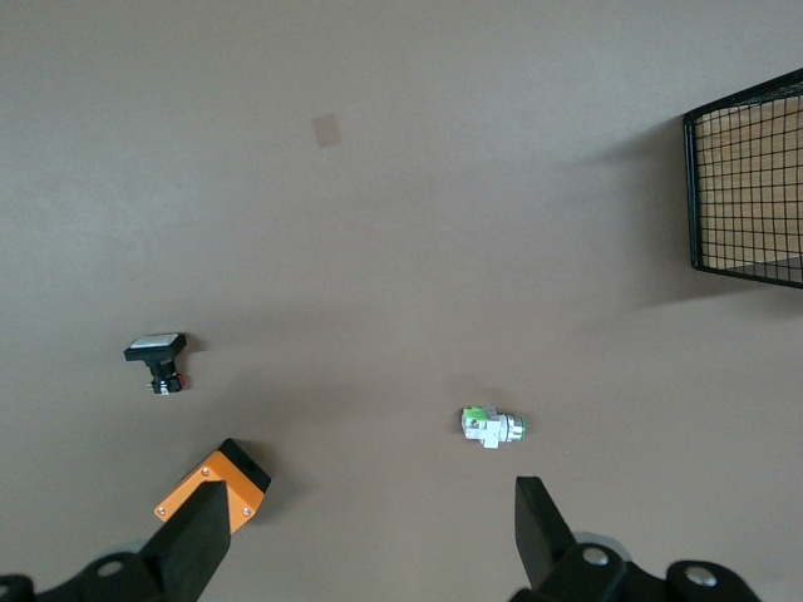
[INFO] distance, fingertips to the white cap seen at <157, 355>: 39.7cm
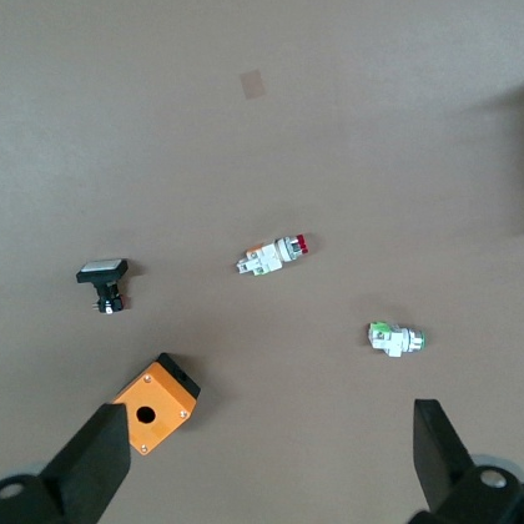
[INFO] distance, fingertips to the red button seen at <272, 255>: 39.2cm
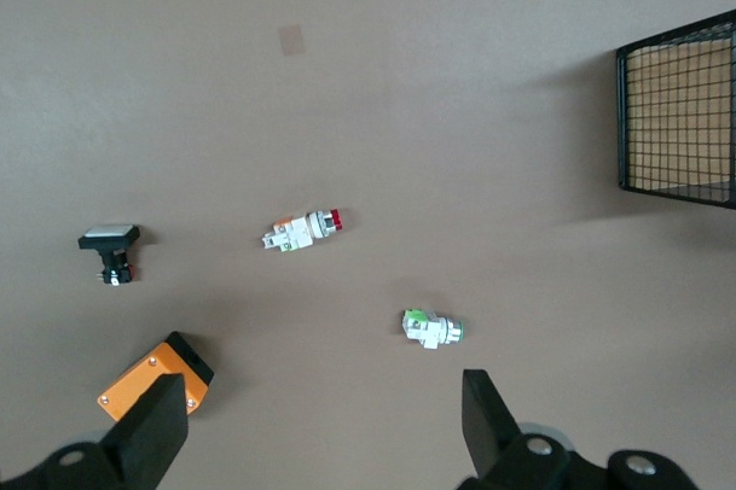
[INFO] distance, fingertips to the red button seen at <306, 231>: 32.2cm
